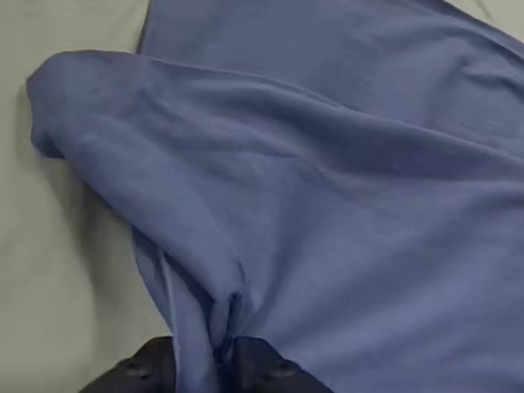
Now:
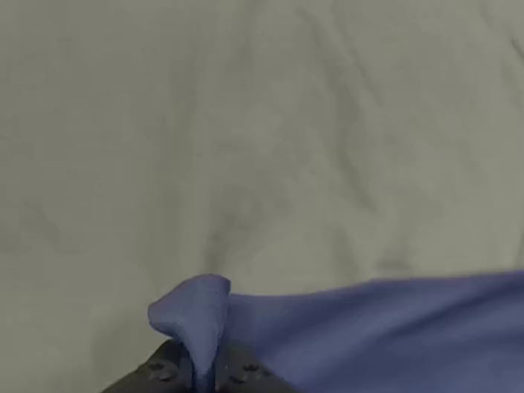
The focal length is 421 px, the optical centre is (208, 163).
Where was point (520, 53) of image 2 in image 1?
out of view
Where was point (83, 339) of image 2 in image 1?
[135, 33]
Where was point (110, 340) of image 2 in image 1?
[152, 35]
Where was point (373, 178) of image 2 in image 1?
[326, 8]
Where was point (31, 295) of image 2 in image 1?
[103, 12]
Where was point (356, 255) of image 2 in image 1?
[311, 36]
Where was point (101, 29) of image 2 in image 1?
out of view
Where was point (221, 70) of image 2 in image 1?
out of view
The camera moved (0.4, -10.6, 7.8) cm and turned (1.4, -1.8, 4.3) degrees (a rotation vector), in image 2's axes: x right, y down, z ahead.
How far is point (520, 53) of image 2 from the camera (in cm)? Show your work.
In image 1: out of view, so can't triangulate
Depth ≈ 30.4 cm
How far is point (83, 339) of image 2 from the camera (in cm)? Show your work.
In image 1: (135, 33)
Lens distortion: too large to triangulate
Depth ≈ 11.4 cm
